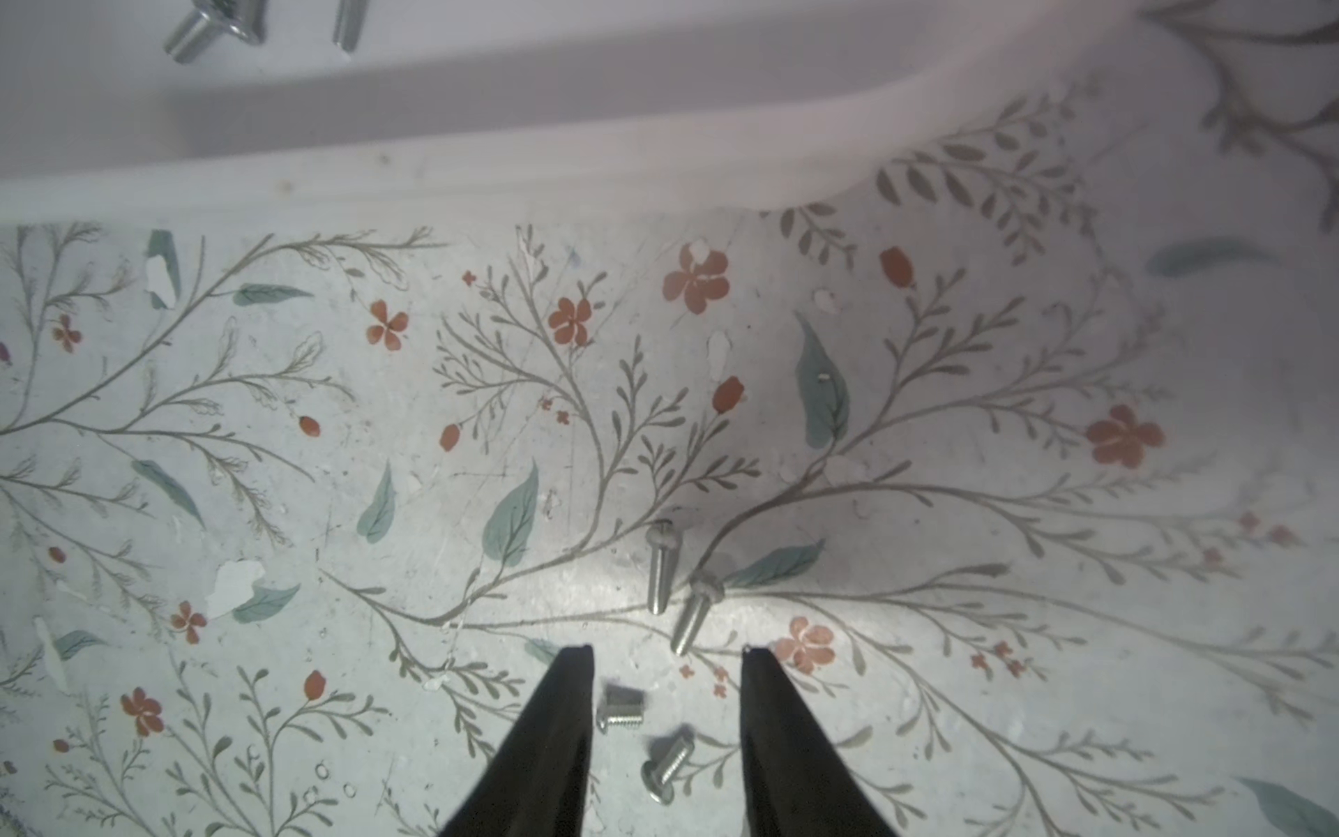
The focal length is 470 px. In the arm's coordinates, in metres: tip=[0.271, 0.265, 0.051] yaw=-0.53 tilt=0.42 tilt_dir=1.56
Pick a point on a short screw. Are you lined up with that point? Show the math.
Short screw: pixel (662, 536)
Spot straight below the gripper: (695, 587)
Gap right in the image ≈ -0.009 m
Gap up in the image ≈ 0.015 m
Image right, in the arm's axes = (cos(yaw), sin(yaw)) = (cos(-0.53), sin(-0.53)) = (0.863, -0.506)
Image up, in the arm's axes = (-sin(yaw), cos(yaw)) = (0.506, 0.863)
Move = gap right · image right + gap up · image up = -0.009 · (0.863, -0.506) + 0.015 · (0.506, 0.863) = (0.000, 0.017) m
Goal = tip + move = (0.271, 0.265) + (0.000, 0.017) = (0.271, 0.282) m
Distance to move = √(0.000² + 0.017²) = 0.017 m
Lined up (within 0.02 m)? 0.017 < 0.02, so yes
